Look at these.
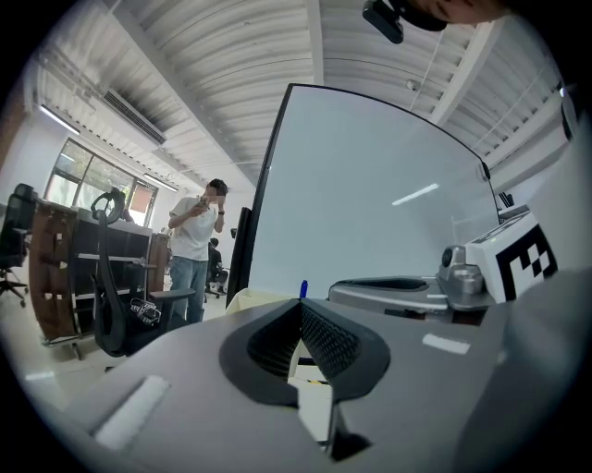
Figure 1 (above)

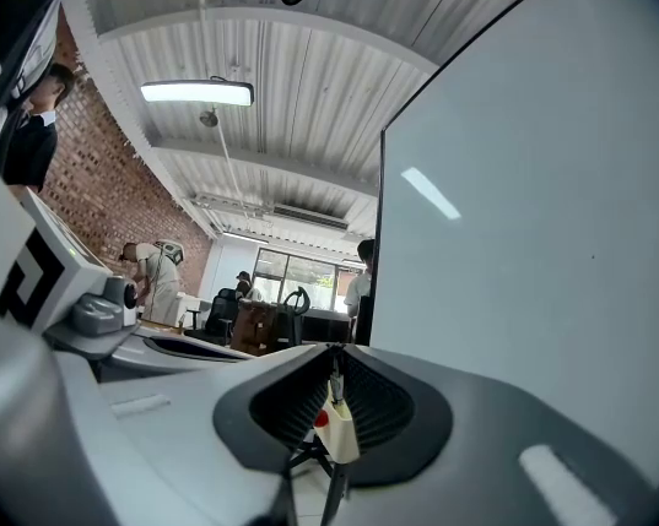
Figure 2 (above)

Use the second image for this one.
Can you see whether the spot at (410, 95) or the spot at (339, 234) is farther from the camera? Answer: The spot at (339, 234).
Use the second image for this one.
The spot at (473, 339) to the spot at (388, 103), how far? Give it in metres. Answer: 1.95 m.
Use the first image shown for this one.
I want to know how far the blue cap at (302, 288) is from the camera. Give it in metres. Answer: 0.22 m.
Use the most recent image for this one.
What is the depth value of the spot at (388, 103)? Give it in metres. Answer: 1.31 m.
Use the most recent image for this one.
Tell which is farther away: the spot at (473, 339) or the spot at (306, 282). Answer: The spot at (306, 282).
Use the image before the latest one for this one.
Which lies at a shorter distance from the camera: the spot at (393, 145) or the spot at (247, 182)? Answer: The spot at (393, 145).
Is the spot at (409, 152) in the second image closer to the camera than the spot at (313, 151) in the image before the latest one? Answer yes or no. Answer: No.
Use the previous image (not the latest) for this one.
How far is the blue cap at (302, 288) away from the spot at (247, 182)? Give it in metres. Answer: 3.42 m.
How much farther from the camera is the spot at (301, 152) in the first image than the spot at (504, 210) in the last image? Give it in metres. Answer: 0.16 m.
